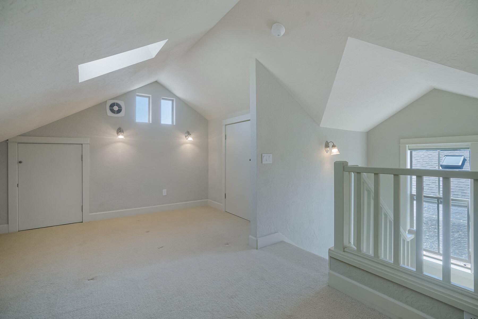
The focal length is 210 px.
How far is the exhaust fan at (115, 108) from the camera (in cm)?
369.7
